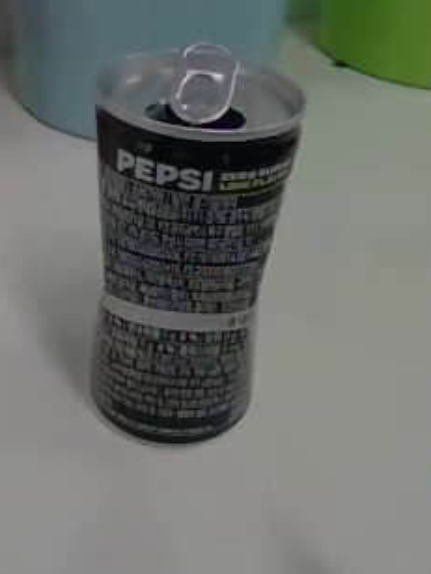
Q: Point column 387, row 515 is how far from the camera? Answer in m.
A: Around 0.202 metres.
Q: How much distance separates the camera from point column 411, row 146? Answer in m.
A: Maybe 0.412 metres.
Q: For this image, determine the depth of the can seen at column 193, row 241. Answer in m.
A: Around 0.173 metres.
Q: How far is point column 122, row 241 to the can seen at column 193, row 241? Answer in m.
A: Roughly 0.018 metres in a straight line.
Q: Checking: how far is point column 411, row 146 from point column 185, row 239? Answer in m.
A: Approximately 0.274 metres.
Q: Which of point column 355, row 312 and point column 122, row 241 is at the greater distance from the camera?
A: It would be point column 355, row 312.
